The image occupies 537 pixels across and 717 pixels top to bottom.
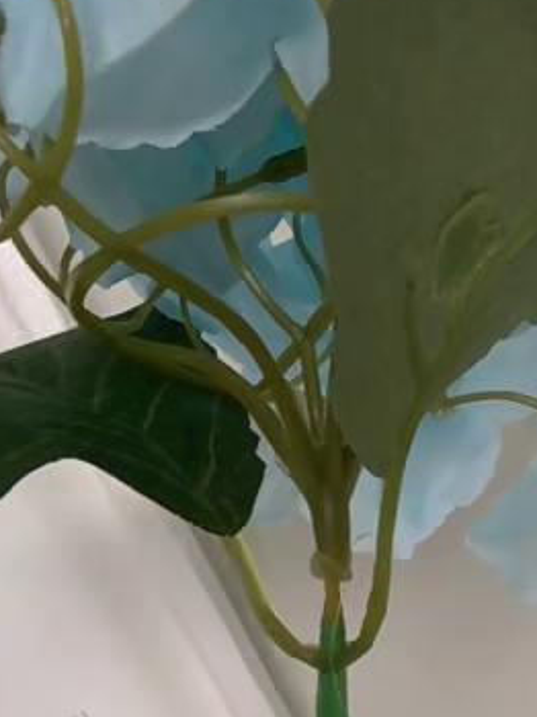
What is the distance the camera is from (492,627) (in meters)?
0.358

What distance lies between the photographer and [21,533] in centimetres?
32.4

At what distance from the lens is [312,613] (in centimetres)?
34.3

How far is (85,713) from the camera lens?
0.324m

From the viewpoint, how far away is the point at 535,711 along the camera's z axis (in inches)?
14.18

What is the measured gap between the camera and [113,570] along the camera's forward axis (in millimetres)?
329

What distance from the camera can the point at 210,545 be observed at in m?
0.338

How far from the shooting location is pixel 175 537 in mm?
332

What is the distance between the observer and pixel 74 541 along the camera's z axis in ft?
1.073
